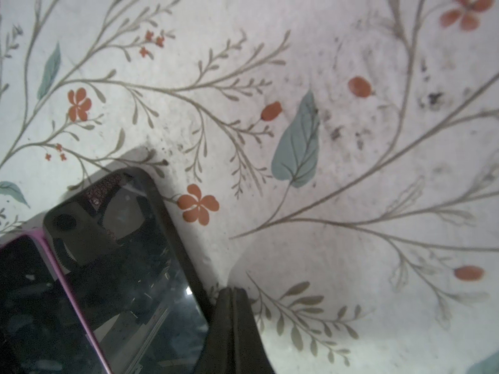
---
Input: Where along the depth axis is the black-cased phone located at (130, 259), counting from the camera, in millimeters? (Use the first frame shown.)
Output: 93 mm
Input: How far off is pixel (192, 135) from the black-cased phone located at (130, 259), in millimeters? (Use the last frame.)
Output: 60 mm
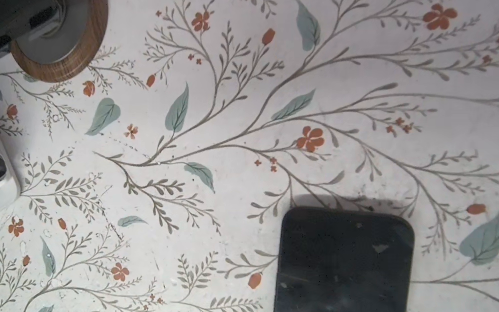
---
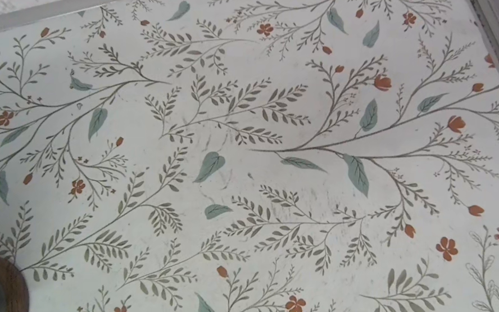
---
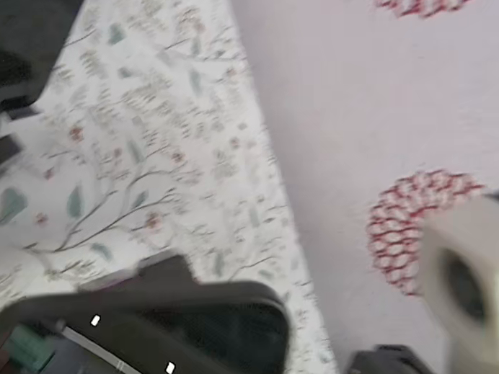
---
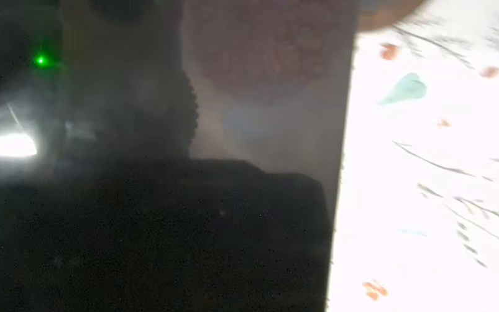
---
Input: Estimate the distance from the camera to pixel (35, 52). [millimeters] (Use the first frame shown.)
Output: 95 mm
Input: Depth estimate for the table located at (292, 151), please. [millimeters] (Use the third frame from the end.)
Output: 331 mm
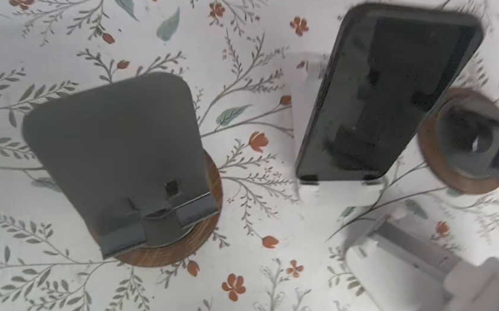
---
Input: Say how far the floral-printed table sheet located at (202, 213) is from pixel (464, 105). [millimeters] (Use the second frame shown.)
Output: 160 mm
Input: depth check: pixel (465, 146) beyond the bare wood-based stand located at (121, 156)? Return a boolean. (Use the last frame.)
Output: true
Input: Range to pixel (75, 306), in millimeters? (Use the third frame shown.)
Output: 313 mm
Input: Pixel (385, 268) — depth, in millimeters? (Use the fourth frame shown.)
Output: 724 mm
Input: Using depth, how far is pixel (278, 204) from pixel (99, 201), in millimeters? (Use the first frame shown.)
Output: 80 mm
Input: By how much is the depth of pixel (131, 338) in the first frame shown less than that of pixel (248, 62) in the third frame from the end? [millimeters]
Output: 702 mm
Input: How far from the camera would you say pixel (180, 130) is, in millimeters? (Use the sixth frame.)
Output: 203 mm
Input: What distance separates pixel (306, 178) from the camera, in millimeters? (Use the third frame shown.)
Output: 319 mm
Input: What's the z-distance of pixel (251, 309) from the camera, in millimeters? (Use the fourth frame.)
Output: 115 mm
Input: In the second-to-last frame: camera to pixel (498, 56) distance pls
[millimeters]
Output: 295 mm
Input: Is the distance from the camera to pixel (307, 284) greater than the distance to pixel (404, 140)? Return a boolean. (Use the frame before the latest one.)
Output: false
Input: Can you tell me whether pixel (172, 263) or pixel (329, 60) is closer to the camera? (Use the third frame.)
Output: pixel (172, 263)
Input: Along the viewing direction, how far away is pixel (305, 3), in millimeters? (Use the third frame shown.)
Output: 390 mm
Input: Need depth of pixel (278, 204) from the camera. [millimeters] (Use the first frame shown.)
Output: 87 mm
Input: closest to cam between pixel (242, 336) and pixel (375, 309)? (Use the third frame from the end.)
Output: pixel (242, 336)
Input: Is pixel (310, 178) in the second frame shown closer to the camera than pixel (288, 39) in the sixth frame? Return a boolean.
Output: true
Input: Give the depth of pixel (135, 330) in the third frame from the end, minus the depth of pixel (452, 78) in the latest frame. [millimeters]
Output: -102 mm
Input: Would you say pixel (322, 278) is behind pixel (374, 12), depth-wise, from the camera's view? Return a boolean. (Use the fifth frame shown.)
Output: false
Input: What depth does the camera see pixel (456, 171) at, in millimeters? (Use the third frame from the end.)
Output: 673 mm
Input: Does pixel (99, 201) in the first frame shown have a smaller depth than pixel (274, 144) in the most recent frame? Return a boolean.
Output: true
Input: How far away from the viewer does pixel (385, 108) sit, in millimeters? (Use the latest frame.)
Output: 226 mm
